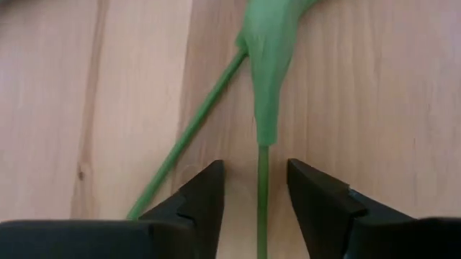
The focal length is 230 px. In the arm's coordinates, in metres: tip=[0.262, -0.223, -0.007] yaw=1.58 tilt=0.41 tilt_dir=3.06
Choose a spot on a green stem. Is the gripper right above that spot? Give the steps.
Green stem: at (262, 194)
Spot straight below the gripper: (252, 170)
Gap right in the image ~ 0.005 m
Gap up in the image ~ -0.012 m
Image right, in the arm's axes = (cos(yaw), sin(yaw)) = (cos(1.58), sin(1.58)) = (-0.009, 1.000)
Image up, in the arm's axes = (-sin(yaw), cos(yaw)) = (-1.000, -0.009)
Move = gap right * image right + gap up * image up = 0.005 * (-0.009, 1.000) + (-0.012) * (-1.000, -0.009) = (0.012, 0.005) m
New position = tip + move = (0.262, -0.223) + (0.012, 0.005) = (0.274, -0.218) m
Length of the move = sqrt(0.012**2 + 0.005**2) = 0.013 m
Lined up (within 0.02 m)? 0.013 < 0.02, so yes
